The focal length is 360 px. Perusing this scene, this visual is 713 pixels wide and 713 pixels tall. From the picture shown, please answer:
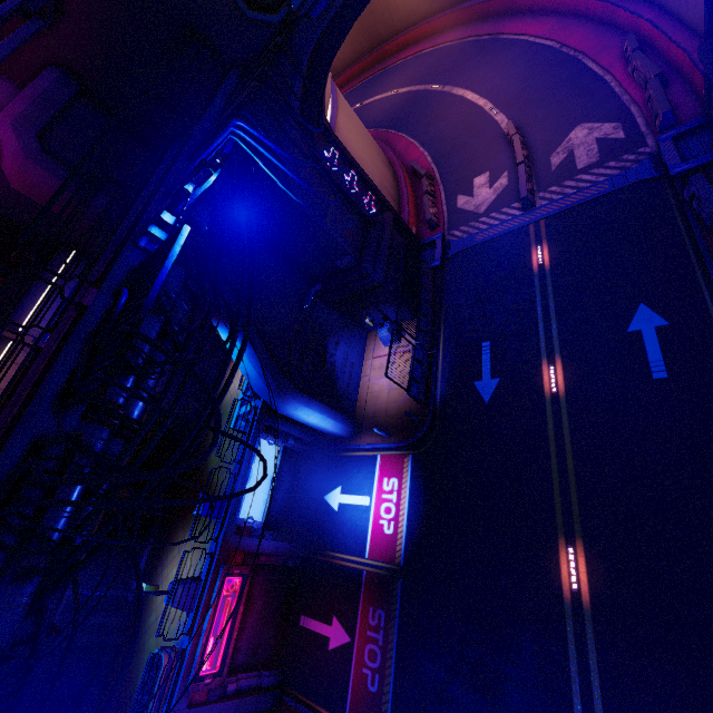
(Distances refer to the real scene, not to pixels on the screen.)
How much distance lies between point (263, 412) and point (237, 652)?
964cm

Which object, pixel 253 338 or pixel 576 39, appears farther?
pixel 576 39

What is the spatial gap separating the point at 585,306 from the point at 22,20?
2020 centimetres

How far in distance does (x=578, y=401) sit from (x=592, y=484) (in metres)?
2.78

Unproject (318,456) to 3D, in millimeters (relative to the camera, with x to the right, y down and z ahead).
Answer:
(-2060, 5345, 19109)

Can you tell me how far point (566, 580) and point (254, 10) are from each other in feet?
57.0

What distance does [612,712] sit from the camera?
8.91 meters

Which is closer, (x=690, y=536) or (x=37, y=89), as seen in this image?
(x=690, y=536)

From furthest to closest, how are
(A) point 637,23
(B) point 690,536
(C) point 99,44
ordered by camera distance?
(A) point 637,23 → (C) point 99,44 → (B) point 690,536

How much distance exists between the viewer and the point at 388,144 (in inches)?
1222

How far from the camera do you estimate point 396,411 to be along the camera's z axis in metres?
17.3

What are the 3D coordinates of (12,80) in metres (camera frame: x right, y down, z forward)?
(-11.46, -9.19, 11.88)

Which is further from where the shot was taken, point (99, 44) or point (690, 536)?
point (99, 44)

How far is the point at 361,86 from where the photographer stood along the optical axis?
141 feet

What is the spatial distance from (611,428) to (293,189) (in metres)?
14.0

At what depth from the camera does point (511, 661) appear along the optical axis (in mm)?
10570

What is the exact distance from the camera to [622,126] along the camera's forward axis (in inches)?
651

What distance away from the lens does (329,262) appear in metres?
17.0

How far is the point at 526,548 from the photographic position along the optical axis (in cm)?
1159

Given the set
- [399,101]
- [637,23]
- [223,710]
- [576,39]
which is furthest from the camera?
[399,101]

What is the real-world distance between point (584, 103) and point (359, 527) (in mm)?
24189

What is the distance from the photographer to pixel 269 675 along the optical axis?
1480 cm

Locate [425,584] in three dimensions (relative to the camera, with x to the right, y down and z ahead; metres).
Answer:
(2.51, 8.36, 13.08)
